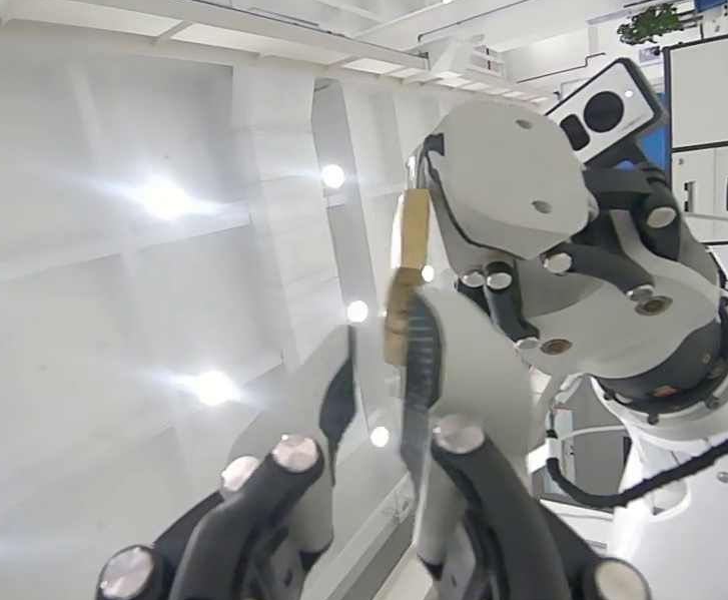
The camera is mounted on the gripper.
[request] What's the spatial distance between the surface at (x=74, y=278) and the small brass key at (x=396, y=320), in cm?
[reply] About 303.1 cm
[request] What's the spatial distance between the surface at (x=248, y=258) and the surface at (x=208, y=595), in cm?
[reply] About 379.3 cm
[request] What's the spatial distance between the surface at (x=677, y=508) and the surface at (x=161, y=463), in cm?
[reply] About 334.9 cm
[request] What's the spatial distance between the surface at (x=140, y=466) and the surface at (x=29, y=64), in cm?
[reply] About 243.4 cm
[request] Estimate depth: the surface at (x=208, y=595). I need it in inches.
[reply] About 2.7 in
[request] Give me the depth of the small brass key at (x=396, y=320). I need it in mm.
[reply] About 133 mm
